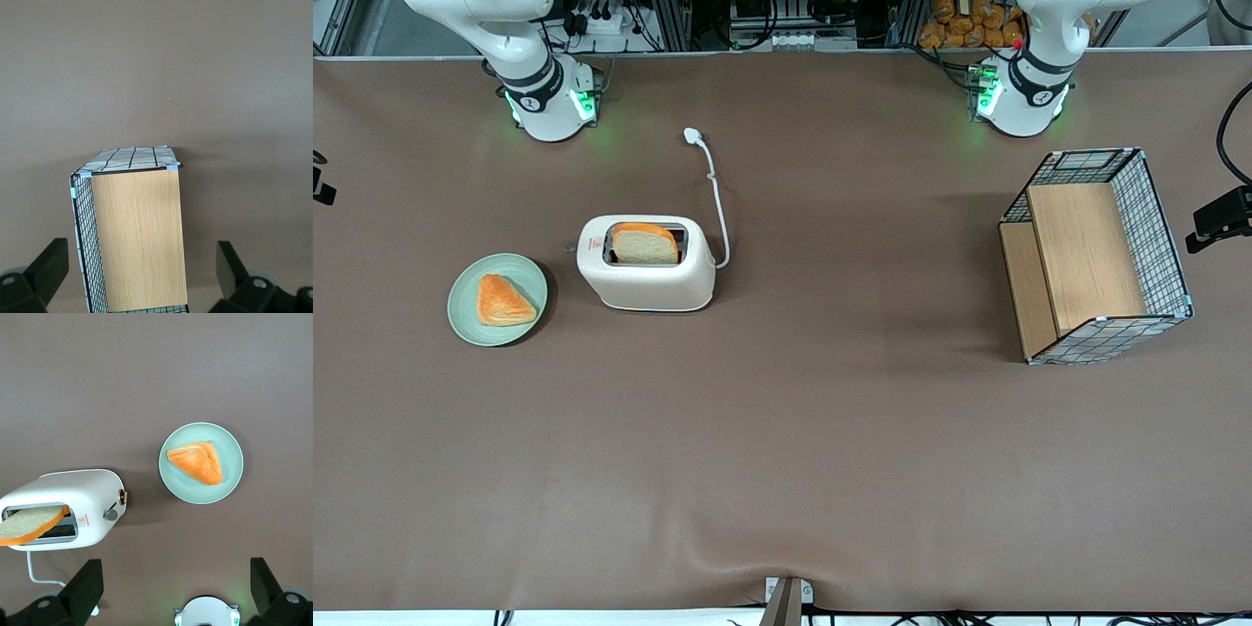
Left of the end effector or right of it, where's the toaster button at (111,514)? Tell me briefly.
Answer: Left, as far as I can tell.
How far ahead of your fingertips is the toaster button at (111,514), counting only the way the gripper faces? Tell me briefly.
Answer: Around 337 mm to go.
